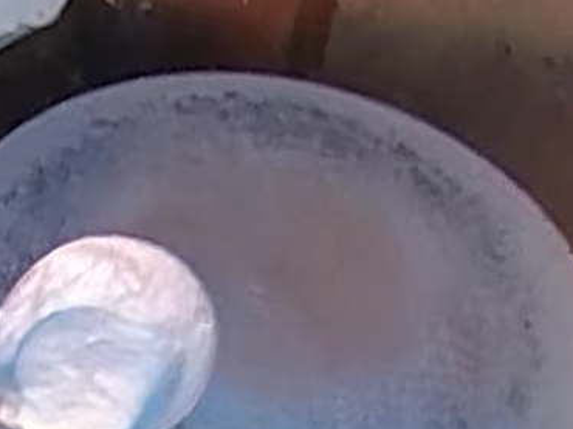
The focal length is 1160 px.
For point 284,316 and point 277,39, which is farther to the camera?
point 277,39

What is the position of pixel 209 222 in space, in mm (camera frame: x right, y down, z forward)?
(-45, 5, 682)

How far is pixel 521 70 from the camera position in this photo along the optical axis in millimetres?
1347

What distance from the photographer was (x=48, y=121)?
0.722 m

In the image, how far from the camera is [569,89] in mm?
1330

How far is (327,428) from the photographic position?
0.584 meters

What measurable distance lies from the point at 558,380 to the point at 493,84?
2.536 ft

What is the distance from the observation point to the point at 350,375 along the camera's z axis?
0.609 metres

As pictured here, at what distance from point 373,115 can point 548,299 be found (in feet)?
0.575

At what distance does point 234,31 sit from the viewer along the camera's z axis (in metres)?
1.132

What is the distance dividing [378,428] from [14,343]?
0.204 meters

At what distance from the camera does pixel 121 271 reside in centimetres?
49.0

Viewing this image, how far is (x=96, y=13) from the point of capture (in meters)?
1.143

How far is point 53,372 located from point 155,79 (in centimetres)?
34.7

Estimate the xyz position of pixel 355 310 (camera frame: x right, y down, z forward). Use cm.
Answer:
(3.6, 5.2, 64.2)

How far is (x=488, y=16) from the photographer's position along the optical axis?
1332 mm

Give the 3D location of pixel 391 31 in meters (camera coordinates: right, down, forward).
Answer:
(0.123, -0.217, 1.391)

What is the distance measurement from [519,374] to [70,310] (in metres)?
0.267

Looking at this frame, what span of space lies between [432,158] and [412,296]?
0.425 feet
